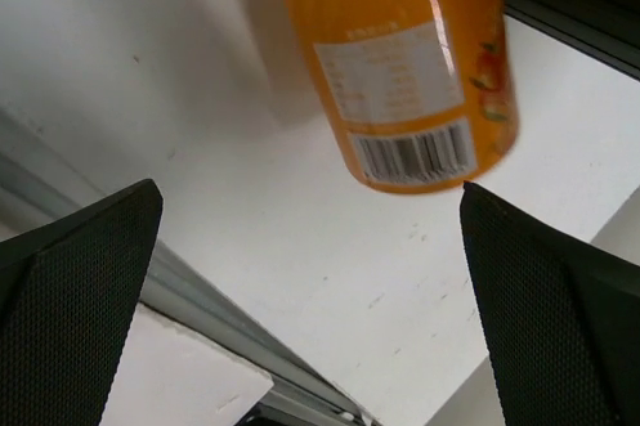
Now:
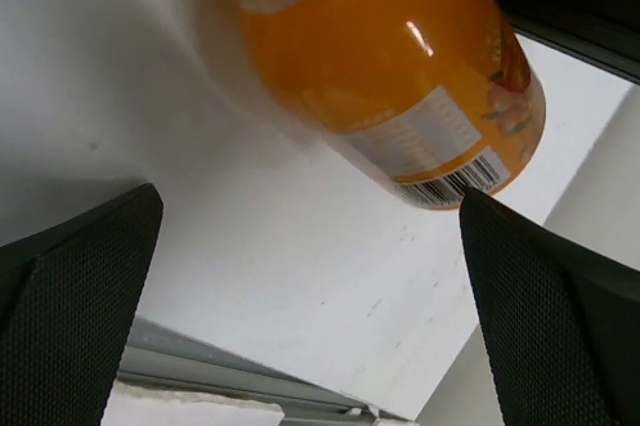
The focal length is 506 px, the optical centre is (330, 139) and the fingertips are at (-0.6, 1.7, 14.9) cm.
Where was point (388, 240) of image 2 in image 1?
[397, 232]
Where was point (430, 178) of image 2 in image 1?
[404, 133]
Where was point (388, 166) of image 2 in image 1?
[371, 103]
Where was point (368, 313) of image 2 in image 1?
[370, 305]
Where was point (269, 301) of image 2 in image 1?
[275, 261]
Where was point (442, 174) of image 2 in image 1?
[416, 131]
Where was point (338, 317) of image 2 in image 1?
[339, 299]
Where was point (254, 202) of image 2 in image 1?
[270, 156]
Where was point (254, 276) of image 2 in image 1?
[263, 229]
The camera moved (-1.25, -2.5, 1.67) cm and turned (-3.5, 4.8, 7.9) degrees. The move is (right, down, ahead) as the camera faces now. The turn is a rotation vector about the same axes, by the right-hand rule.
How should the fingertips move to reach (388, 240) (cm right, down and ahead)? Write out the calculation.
Same point in image 1: (397, 232)
Lens distortion: small
With the camera's turn undone = (397, 232) rotated by (3.5, -4.8, -7.9) degrees = (364, 193)
Parallax in y = 193 − 240 = -47 px
Pixels from centre = 193 − 139 = 54 px
Depth = (focal length × move down − pixels from centre × move ahead) / parallax = (506 × (-2.5) − 54 × 1.67) / (-47) = (-1265 − 90.18) / (-47) = -1355.18 / (-47) = 28.8 cm
Right of the camera = (x − centre x) × depth / focal length = (388 − 330) × 28.8 / 506 = 3.3 cm
Down from the camera = (y − centre y) × depth / focal length = (240 − 139) × 28.8 / 506 = 5.7 cm
From the fingertips = (right, down, depth) − fingertips = (3.3, 5.7, 28.8) − (-0.6, 1.7, 14.9) = (3.9, 4.0, 13.9) cm
Would the fingertips close on that exact spot? no
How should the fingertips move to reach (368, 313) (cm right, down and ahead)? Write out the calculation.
Same point in image 1: (370, 305)
Lens distortion: small
With the camera's turn undone = (370, 305) rotated by (3.5, -4.8, -7.9) degrees = (347, 267)
Parallax in y = 267 − 313 = -46 px
Pixels from centre = 267 − 139 = 128 px
Depth = (focal length × move down − pixels from centre × move ahead) / parallax = (506 × (-2.5) − 128 × 1.67) / (-46) = (-1265 − 213.76) / (-46) = -1478.76 / (-46) = 32.1 cm
Right of the camera = (x − centre x) × depth / focal length = (368 − 330) × 32.1 / 506 = 2.4 cm
Down from the camera = (y − centre y) × depth / focal length = (313 − 139) × 32.1 / 506 = 11.0 cm
From the fingertips = (right, down, depth) − fingertips = (2.4, 11.0, 32.1) − (-0.6, 1.7, 14.9) = (3.0, 9.3, 17.2) cm
Would the fingertips close on that exact spot? no
